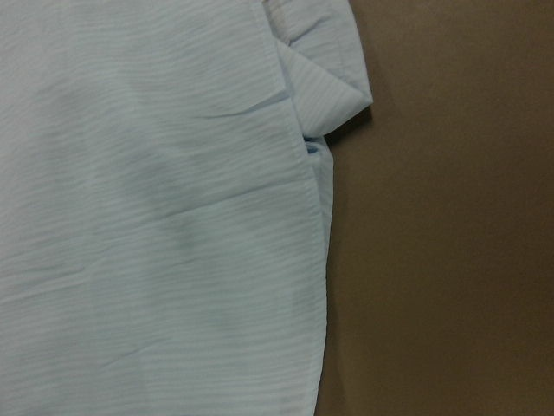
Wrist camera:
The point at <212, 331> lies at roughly 25.6 centimetres from the camera.
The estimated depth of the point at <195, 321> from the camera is 26.0 centimetres.
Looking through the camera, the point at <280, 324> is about 24.5 centimetres away.
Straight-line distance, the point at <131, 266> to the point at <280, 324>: 11.2 centimetres.
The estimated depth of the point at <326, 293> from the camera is 24.3 centimetres.
